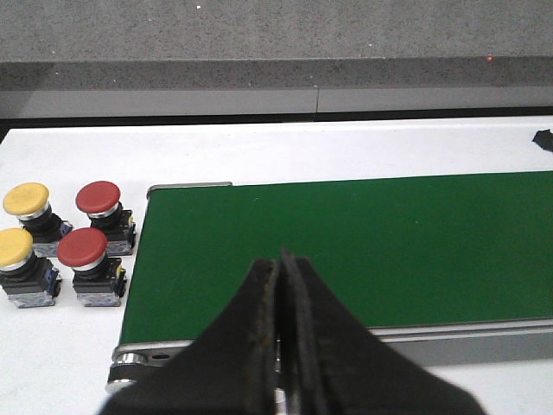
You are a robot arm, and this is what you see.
Input: From where this photo was taken, how far away is point (157, 179), in millimetres? No need to be exact.
Output: 500
Input: I want to know how far point (297, 332) is from the camera. Use millimetres. No need to be exact.
Output: 82
Input: Work out how far point (535, 228) is from the camera's viewpoint. Use millimetres. No need to be exact.
Output: 361
Input: Quick one: depth of point (285, 308), in millimetres? No need to be exact.
Output: 107
